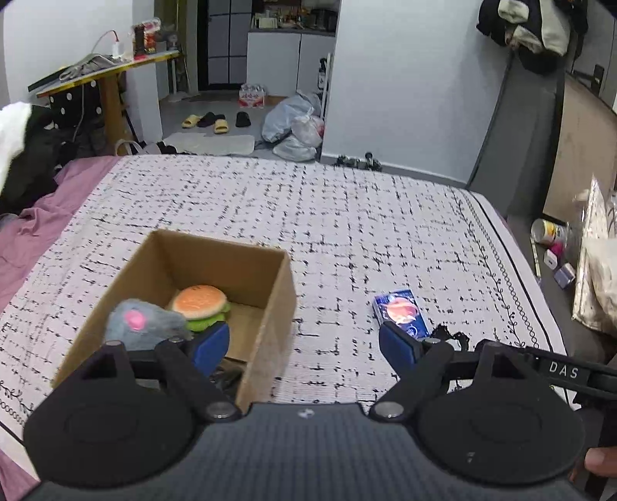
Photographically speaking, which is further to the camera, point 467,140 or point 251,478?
point 467,140

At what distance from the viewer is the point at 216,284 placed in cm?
31.2

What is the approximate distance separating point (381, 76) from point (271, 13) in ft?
6.155

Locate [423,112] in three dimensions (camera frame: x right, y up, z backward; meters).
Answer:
(0.643, 0.784, -1.314)

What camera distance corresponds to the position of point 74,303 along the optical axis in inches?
11.65

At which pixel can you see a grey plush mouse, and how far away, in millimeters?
(143, 324), 202 millimeters

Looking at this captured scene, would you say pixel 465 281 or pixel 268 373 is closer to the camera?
pixel 268 373

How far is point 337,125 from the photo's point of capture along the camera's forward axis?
4.771ft

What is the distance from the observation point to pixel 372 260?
0.426 m

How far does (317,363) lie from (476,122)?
1632 millimetres

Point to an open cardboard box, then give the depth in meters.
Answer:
(270, 308), 0.213 meters

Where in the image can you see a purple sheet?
(35, 227)

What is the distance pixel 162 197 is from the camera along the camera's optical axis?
1.674 ft

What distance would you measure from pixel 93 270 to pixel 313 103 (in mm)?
1590

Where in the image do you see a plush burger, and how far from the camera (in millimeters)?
(201, 305), 282 millimeters

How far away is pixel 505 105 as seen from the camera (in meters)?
1.091

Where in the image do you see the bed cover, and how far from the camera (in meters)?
[328,216], 0.493 meters

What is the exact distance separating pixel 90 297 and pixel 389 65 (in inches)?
59.71

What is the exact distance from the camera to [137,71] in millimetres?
1217

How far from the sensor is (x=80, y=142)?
102.0cm

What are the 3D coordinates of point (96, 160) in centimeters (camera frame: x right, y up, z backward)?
(-58.6, 27.2, -61.6)

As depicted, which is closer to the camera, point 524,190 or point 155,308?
point 155,308
